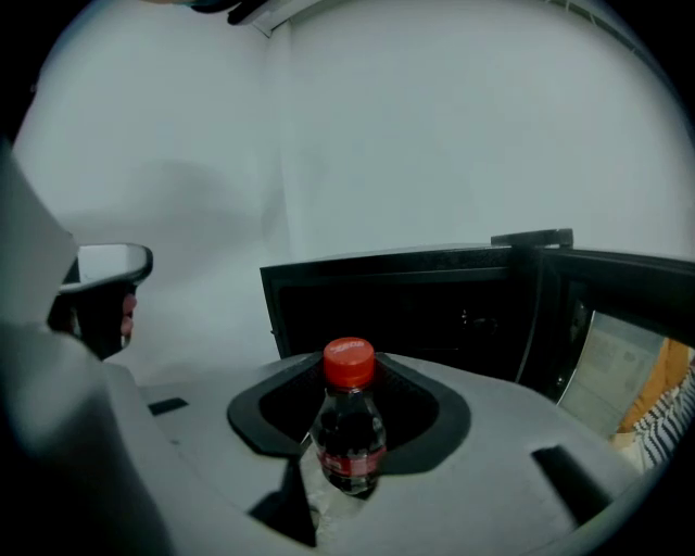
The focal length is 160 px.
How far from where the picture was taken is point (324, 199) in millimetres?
543

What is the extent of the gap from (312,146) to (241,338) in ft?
2.482

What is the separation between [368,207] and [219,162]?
1.839 ft

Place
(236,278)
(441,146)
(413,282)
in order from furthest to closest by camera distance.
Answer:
1. (236,278)
2. (441,146)
3. (413,282)

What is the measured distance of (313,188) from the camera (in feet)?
1.802

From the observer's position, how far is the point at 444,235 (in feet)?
1.422

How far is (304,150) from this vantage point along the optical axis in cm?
53.6

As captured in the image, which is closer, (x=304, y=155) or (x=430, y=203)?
(x=430, y=203)

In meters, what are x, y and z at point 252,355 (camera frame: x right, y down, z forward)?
(-0.360, 0.303, 0.529)

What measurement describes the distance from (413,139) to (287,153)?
1.581ft

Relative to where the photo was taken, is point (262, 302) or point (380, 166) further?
point (262, 302)

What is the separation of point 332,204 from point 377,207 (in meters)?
0.155

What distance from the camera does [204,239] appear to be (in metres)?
0.407

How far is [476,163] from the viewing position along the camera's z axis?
357 mm

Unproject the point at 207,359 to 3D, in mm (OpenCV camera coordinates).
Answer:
(-437, 265, 384)

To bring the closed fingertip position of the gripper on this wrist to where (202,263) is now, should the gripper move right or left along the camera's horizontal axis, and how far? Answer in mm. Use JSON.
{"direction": "left", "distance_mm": 437}

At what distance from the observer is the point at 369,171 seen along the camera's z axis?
0.475 m

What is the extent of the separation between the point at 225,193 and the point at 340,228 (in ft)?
1.415

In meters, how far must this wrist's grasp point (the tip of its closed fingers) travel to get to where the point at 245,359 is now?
0.599

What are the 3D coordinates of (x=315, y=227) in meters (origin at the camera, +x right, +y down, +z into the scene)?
(-0.119, -0.171, 0.570)

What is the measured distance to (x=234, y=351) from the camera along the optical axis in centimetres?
46.9

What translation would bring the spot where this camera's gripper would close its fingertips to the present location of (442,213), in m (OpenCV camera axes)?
(0.281, -0.233, 0.318)

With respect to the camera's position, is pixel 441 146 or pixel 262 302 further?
pixel 262 302

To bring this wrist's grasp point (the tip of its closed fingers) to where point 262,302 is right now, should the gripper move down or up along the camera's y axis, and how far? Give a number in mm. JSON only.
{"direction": "down", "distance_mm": 54}

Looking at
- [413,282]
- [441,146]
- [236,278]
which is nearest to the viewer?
[413,282]

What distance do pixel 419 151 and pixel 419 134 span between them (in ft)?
0.212

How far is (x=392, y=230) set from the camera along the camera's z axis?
0.485m
